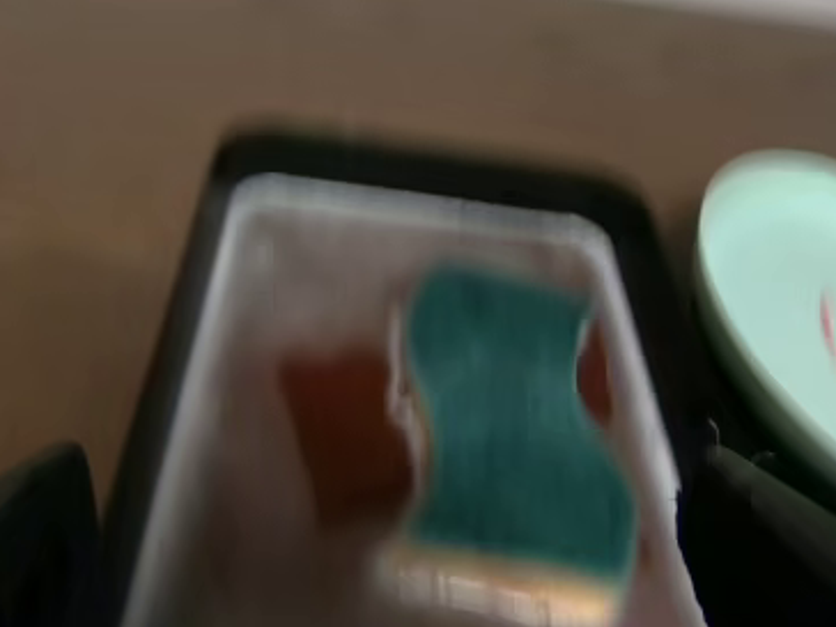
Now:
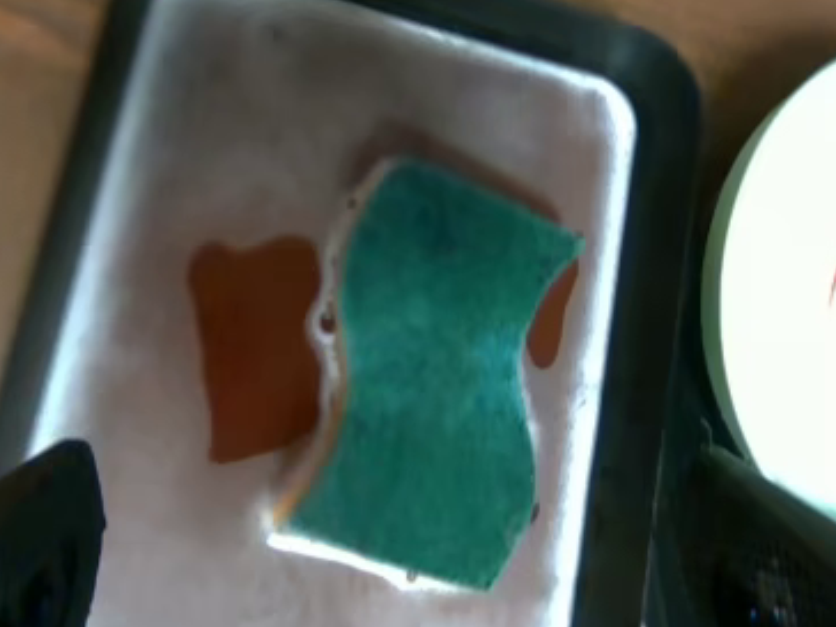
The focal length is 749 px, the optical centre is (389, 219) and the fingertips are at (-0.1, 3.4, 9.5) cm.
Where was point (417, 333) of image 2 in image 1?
[482, 372]
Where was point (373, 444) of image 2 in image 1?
[467, 465]
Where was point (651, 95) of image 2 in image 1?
[606, 209]
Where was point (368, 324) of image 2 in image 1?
[438, 371]
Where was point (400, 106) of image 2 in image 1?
[425, 251]
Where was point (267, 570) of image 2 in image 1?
[394, 626]
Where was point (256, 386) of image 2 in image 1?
[349, 456]
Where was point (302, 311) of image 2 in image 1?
[380, 398]
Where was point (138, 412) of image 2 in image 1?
[246, 495]
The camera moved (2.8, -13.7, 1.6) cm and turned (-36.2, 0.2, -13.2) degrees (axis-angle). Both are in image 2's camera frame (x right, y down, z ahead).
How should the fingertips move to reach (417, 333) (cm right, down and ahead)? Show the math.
Same point in image 1: (482, 372)
Lens distortion: small
With the camera's turn undone = (482, 372) rotated by (36.2, -0.2, 13.2) degrees = (504, -101)
Parallax in y = -101 - 333 = -434 px
Pixels from centre = -101 - 219 = -320 px
Depth = (focal length * move down - pixels from centre * move ahead) / parallax = (749 * (-13.7) - (-320) * 1.6) / (-434) = (-10261.3 - (-512)) / (-434) = -9749.3 / (-434) = 22.5 cm
Right of the camera = (x - centre x) * depth / focal length = (417 - 389) * 22.5 / 749 = 0.8 cm
Down from the camera = (y - centre y) * depth / focal length = (333 - 219) * 22.5 / 749 = 3.4 cm
From the fingertips = (right, down, depth) - fingertips = (0.8, 3.4, 22.5) - (-0.1, 3.4, 9.5) = (0.9, 0.0, 13.0) cm
Between the fingers? no
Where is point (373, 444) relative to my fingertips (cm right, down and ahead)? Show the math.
Same point in image 1: (467, 465)
Lens distortion: small
With the camera's turn undone = (467, 465) rotated by (36.2, -0.2, 13.2) degrees = (462, -9)
Parallax in y = -9 - 444 = -453 px
Pixels from centre = -9 - 219 = -228 px
Depth = (focal length * move down - pixels from centre * move ahead) / parallax = (749 * (-13.7) - (-228) * 1.6) / (-453) = (-10261.3 - (-364.8)) / (-453) = -9896.5 / (-453) = 21.8 cm
Right of the camera = (x - centre x) * depth / focal length = (373 - 389) * 21.8 / 749 = -0.5 cm
Down from the camera = (y - centre y) * depth / focal length = (444 - 219) * 21.8 / 749 = 6.5 cm
From the fingertips = (right, down, depth) - fingertips = (-0.5, 6.5, 21.8) - (-0.1, 3.4, 9.5) = (-0.4, 3.1, 12.3) cm
Between the fingers? no
